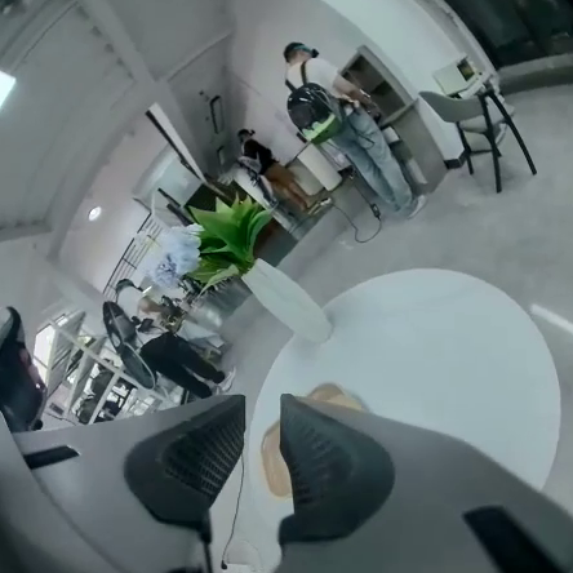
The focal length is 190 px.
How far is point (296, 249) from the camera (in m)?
2.268
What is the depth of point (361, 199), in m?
2.124
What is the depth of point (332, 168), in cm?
248.1
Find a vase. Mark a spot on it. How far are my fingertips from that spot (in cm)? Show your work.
Where the fingertips would meet: at (251, 392), depth ≈ 10.7 cm
Vase: at (284, 301), depth ≈ 34.0 cm
Ahead = object depth - fingertip depth = 34.0 - 10.7 = 23.3 cm
Right of the fingertips ≈ 4.4 cm
Down from the fingertips ≈ -5.2 cm
Straight-line distance = √(ahead² + right² + down²) = √(23.3² + 4.4² + (-5.2)²) = 24.3 cm
